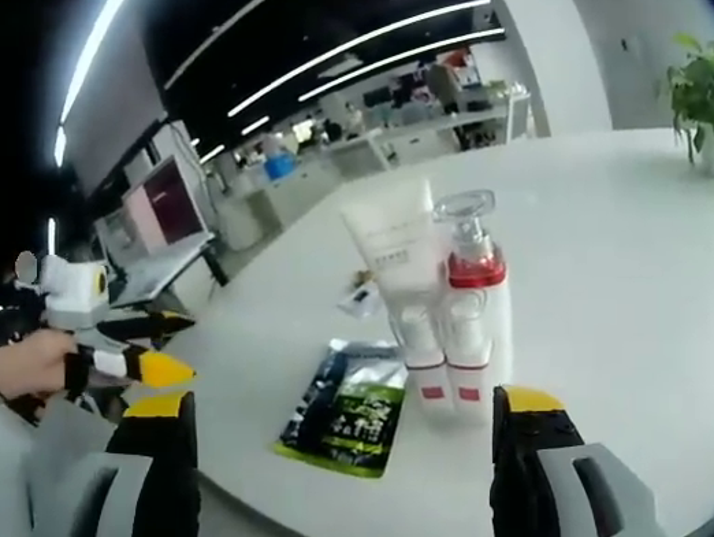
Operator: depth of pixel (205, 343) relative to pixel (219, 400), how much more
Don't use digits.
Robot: sixteen centimetres
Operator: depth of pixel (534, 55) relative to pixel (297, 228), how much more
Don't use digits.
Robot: seventy-two centimetres
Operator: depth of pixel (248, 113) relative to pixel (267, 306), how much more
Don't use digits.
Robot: three hundred fifty-four centimetres
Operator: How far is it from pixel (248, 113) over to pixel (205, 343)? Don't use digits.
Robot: four hundred seventy-four centimetres
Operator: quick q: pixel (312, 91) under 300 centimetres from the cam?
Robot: nope
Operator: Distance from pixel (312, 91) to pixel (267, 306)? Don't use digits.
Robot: four hundred fifty-seven centimetres
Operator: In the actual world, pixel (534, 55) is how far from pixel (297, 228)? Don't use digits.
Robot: two hundred fifty-eight centimetres
